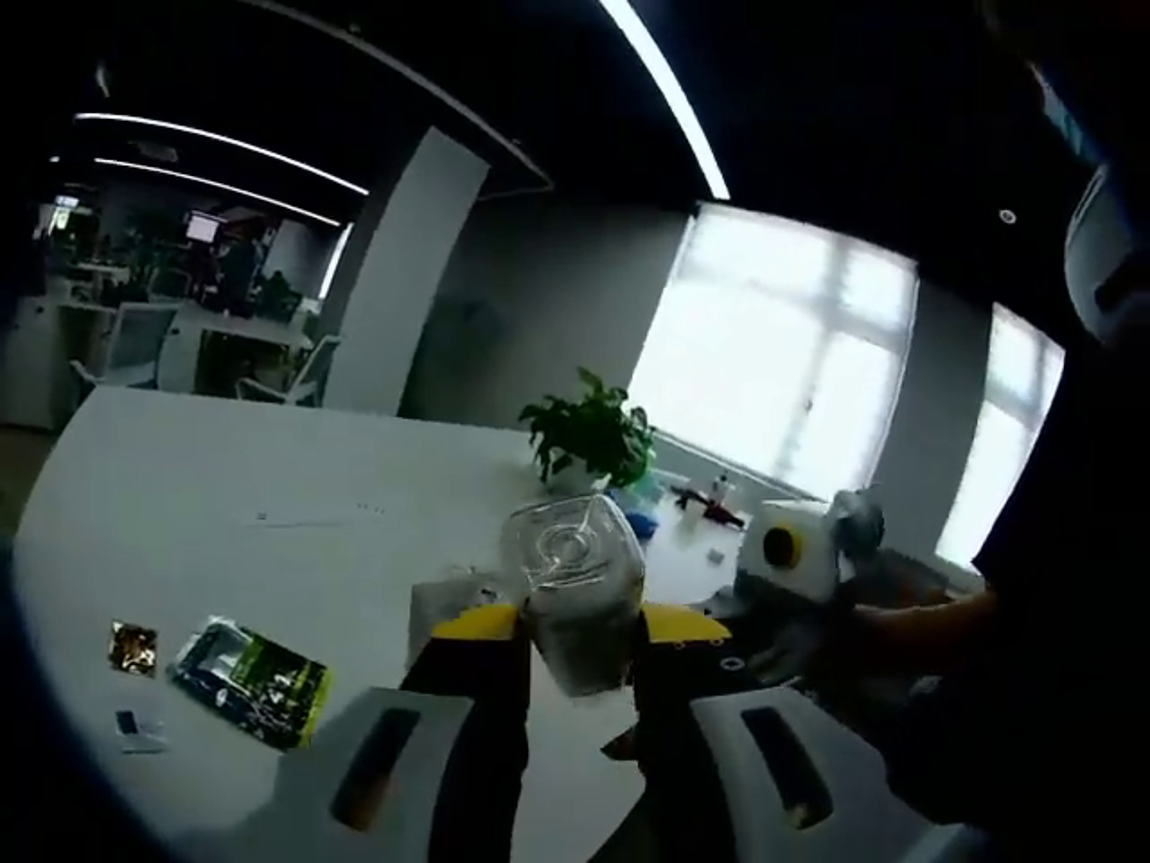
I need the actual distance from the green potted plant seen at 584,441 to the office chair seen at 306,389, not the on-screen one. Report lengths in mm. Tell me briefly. Approximately 1582 mm.
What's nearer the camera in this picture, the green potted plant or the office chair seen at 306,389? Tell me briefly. The green potted plant, it seems.
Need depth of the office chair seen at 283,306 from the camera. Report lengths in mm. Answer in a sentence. The camera is 2702 mm from the office chair seen at 283,306.
